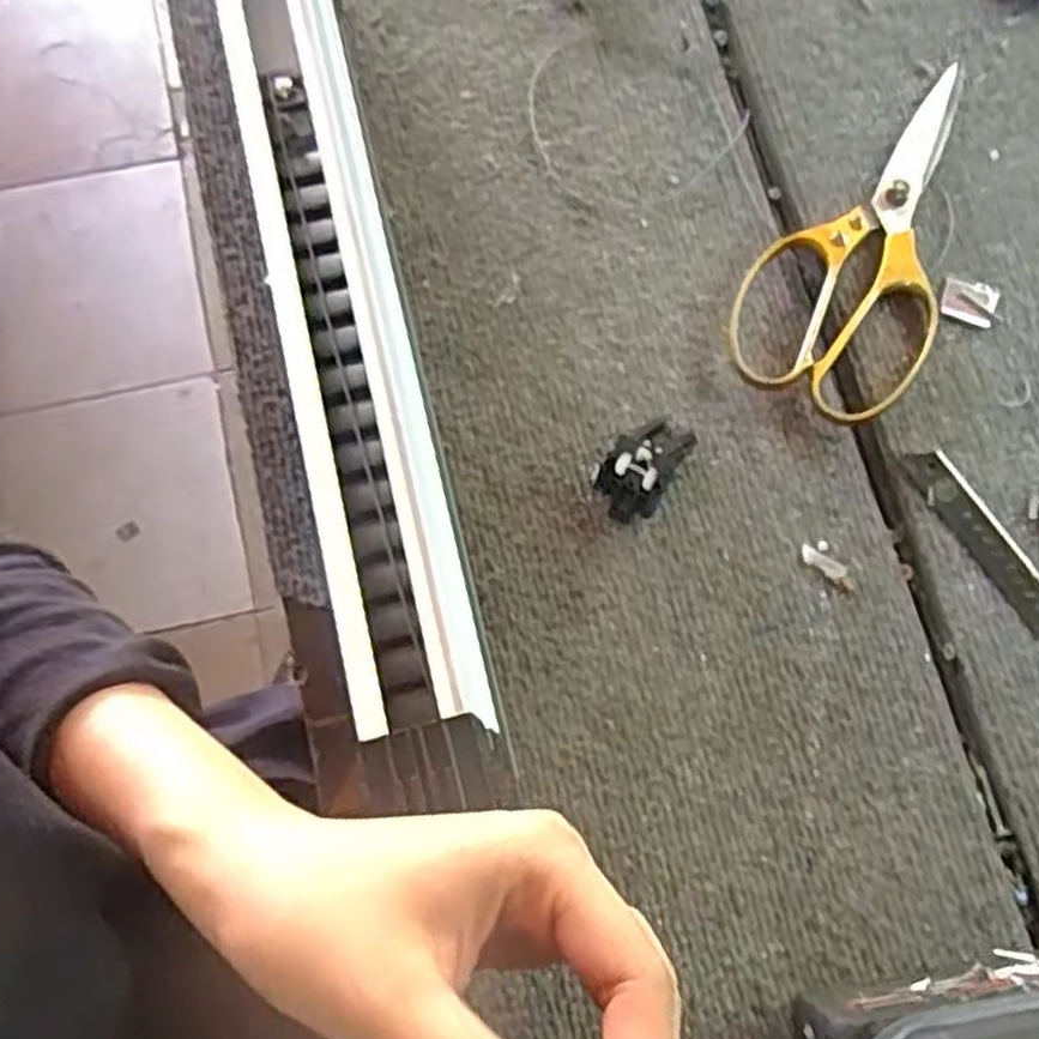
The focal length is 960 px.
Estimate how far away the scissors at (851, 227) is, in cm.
43.6
